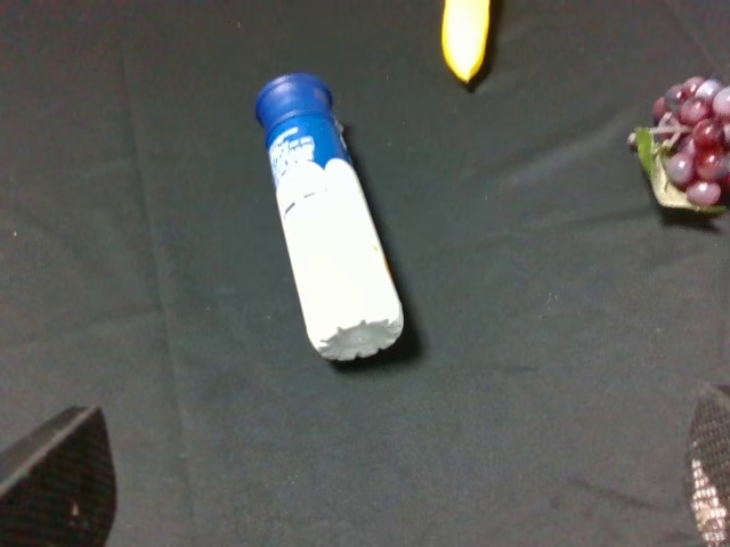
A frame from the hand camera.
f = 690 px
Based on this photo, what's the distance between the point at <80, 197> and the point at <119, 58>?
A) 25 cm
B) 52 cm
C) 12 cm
C)
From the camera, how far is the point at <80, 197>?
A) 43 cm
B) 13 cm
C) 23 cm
A)
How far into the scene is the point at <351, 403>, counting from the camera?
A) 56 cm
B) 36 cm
B)
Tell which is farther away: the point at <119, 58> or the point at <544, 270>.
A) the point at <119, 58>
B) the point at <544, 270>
A)
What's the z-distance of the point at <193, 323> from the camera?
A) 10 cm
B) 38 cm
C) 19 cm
B)
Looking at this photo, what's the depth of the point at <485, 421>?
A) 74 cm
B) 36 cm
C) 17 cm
B)
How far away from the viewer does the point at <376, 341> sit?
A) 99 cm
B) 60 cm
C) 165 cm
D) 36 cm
D)
